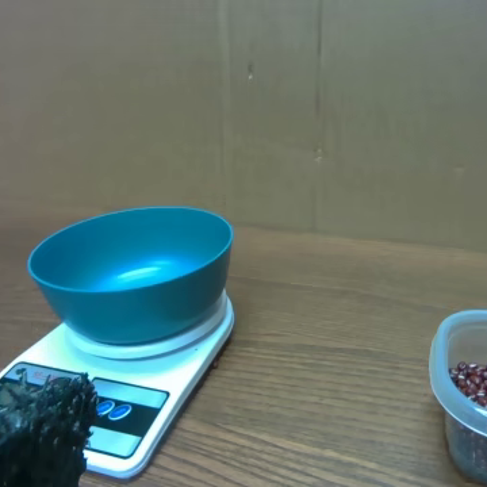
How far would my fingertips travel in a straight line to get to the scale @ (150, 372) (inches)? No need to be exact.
11
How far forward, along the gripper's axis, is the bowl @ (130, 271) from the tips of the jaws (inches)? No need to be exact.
13
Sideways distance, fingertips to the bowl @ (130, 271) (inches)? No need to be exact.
left: 7
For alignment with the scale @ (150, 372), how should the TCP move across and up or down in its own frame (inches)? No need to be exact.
left: 5, then down: 7
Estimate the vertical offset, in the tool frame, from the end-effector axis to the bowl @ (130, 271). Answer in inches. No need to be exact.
down: 6
